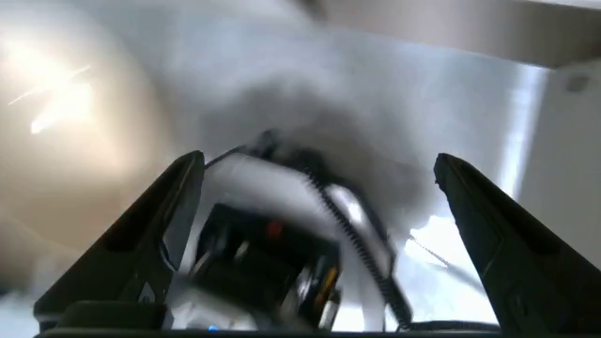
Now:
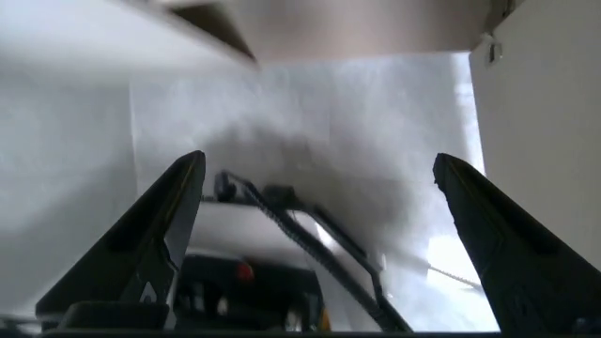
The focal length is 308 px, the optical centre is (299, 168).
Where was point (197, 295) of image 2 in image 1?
[222, 236]
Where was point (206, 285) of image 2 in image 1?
[235, 232]
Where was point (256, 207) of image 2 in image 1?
[299, 174]
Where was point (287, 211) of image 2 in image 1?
[328, 184]
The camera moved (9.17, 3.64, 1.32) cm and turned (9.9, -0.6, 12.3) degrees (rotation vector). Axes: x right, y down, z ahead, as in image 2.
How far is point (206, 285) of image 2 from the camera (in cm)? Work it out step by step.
Match in image 1: (235, 232)
Lens distortion: small
Corrected for the turn = (235, 232) rotated by (-9.9, 0.6, -12.3) degrees = (257, 302)
Shift in x = 257 − 206 = 51 px
Pixels from centre = 257 − 299 = -42 px
Depth = (focal length × move right − pixels from centre × move ahead) / shift = (308 × 9.17 − (-42) × 1.32) / 51 = (2824.36 − (-55.44)) / 51 = 2879.8 / 51 = 56.5 cm
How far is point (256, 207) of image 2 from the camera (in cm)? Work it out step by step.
Match in image 1: (299, 174)
Lens distortion: small
Corrected for the turn = (299, 174) rotated by (-9.9, 0.6, -12.3) degrees = (309, 227)
Shift in x = 309 − 256 = 53 px
Pixels from centre = 309 − 299 = 10 px
Depth = (focal length × move right − pixels from centre × move ahead) / shift = (308 × 9.17 − 10 × 1.32) / 53 = (2824.36 − 13.2) / 53 = 2811.16 / 53 = 53.0 cm
